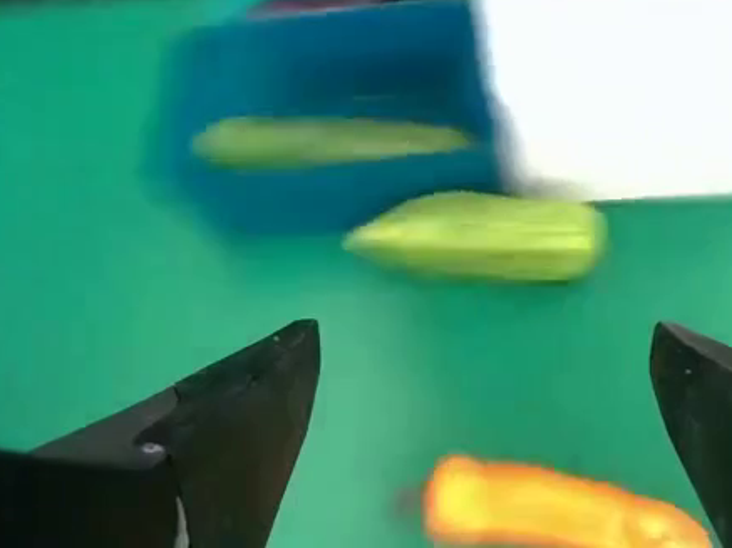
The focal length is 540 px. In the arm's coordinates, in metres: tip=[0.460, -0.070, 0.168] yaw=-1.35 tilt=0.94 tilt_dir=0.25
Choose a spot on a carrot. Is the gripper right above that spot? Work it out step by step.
Carrot: at (543, 506)
Going straight down, the gripper lands at: (476, 480)
Error right in the picture ≈ 0.027 m
Error up in the picture ≈ -0.009 m
Picture right, in the arm's axes = (cos(yaw), sin(yaw)) = (cos(-1.35), sin(-1.35)) = (0.219, -0.976)
Picture up, in the arm's axes = (-sin(yaw), cos(yaw)) = (0.976, 0.219)
Move = error right × picture right + error up × picture up = 0.027 × (0.219, -0.976) + (-0.009) × (0.976, 0.219) = (-0.003, -0.028) m
Target = tip + move = (0.460, -0.070) + (-0.003, -0.028) = (0.457, -0.098) m
Length of the move = √((-0.003)² + (-0.028)²) = 0.028 m
Lined up (within 0.02 m)? 0.028 ≥ 0.02, so no
